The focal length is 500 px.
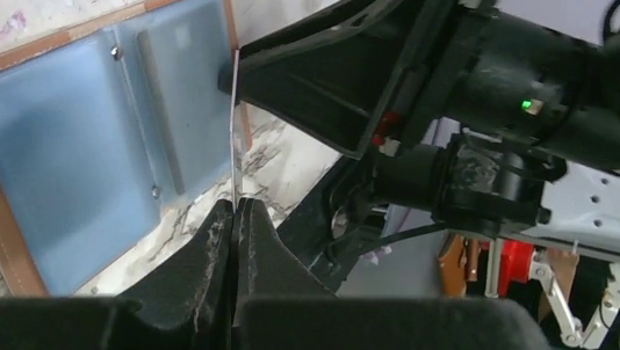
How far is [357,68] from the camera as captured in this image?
0.763ft

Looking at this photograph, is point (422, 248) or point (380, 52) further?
point (422, 248)

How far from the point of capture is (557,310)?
1.36m

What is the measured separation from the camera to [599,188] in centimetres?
40.6

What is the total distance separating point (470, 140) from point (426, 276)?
385mm

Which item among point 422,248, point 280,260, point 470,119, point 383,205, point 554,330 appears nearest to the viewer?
point 280,260

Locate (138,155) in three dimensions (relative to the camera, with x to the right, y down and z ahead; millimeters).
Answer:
(-79, -9, 226)

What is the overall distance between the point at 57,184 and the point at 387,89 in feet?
0.48

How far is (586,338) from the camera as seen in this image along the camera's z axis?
1383mm

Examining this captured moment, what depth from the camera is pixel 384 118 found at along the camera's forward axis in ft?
0.80

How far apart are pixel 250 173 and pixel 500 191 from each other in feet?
0.69

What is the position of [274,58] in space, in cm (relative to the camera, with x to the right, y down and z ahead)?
(-1.7, -5.6, 24.0)

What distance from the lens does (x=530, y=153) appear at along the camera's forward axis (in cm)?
41.3

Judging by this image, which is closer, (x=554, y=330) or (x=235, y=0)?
(x=235, y=0)

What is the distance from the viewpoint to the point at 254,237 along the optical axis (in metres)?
0.11

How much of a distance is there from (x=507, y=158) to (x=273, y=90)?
243 mm

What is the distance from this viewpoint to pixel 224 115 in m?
0.27

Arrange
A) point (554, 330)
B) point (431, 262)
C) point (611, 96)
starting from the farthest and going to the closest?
point (554, 330) → point (431, 262) → point (611, 96)

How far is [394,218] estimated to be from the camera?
0.58 m

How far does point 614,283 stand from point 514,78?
1353 millimetres

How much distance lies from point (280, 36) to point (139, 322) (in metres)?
0.24

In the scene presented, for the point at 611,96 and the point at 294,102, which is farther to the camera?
the point at 294,102

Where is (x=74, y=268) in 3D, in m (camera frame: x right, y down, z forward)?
(-0.100, 0.040, 0.207)
